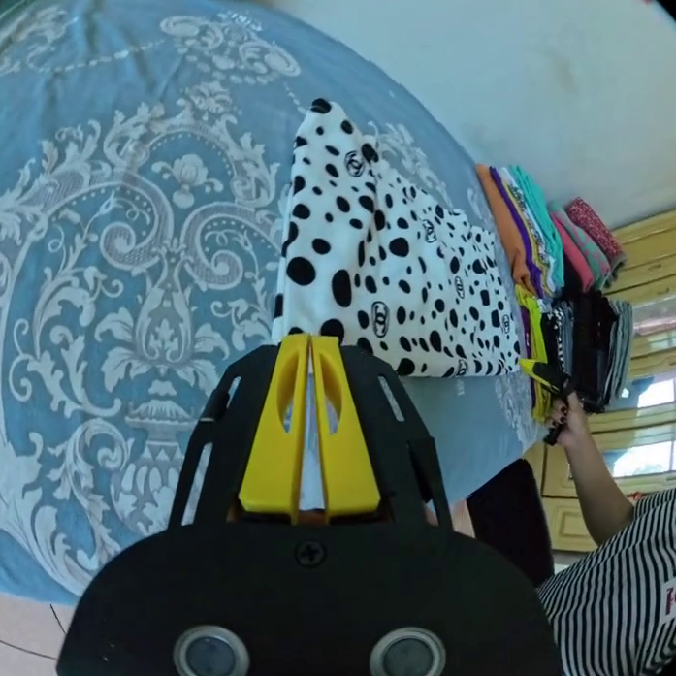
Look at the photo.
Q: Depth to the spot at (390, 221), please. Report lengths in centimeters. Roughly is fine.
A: 47 cm
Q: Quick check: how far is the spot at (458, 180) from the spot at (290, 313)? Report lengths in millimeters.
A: 947 mm
